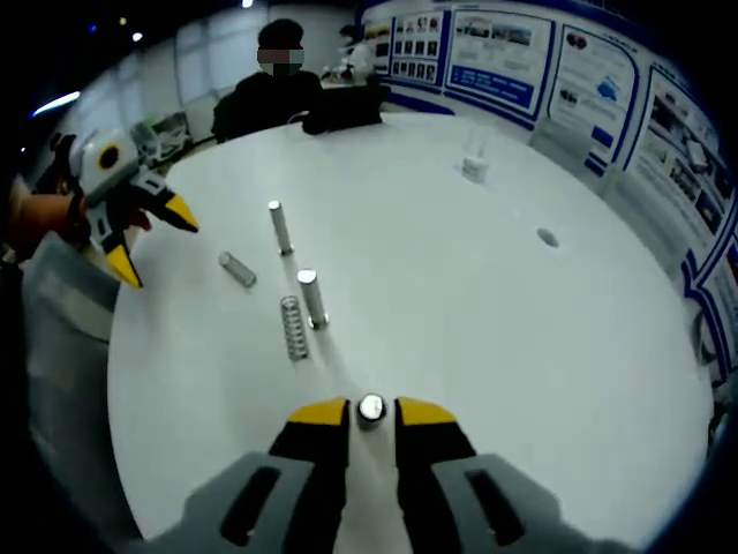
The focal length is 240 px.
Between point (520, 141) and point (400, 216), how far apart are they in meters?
2.151

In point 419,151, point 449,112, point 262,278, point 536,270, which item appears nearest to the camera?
point 262,278

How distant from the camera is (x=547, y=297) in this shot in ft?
0.717

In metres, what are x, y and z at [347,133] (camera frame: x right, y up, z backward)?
(-0.062, 0.367, -0.501)

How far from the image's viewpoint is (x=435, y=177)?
363mm

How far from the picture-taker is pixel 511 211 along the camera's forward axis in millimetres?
319

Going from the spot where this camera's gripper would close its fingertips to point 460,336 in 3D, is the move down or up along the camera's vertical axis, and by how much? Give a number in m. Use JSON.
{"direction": "up", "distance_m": 0.020}

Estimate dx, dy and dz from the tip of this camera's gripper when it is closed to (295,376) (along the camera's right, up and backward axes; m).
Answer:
(-0.060, -0.004, -0.035)

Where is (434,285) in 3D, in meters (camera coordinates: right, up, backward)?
(0.056, 0.000, -0.219)

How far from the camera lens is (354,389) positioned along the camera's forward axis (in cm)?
15.8

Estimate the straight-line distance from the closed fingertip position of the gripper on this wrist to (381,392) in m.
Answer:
0.034

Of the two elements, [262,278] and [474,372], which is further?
[262,278]

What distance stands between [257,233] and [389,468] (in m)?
0.263

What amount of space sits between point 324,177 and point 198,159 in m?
0.420

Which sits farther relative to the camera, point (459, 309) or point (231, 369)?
point (459, 309)

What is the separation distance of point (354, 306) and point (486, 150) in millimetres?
568

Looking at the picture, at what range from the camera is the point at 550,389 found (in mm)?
155

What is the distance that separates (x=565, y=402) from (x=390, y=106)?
3.976 metres

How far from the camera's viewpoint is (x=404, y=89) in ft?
8.216

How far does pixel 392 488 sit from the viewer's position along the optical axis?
11.4 cm

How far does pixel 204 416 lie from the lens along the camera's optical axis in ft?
0.426

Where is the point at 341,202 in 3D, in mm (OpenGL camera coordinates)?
(-40, 107, -298)

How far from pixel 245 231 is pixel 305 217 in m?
0.076

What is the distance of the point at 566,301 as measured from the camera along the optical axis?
21.6cm

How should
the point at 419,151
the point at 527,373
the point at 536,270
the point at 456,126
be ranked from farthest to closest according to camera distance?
the point at 456,126 > the point at 419,151 > the point at 536,270 > the point at 527,373

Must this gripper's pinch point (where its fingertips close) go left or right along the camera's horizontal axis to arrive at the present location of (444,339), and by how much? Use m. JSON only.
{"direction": "right", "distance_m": 0.053}

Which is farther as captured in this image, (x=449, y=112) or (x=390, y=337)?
(x=449, y=112)
